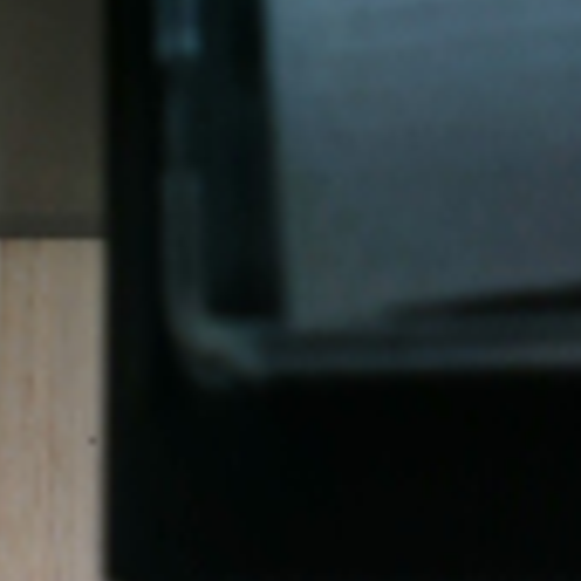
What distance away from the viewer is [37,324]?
183mm

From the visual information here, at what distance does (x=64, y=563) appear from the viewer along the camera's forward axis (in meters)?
0.178

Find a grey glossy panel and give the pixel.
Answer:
(461, 64)

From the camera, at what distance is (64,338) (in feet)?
0.599

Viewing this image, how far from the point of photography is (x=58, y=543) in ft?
0.586
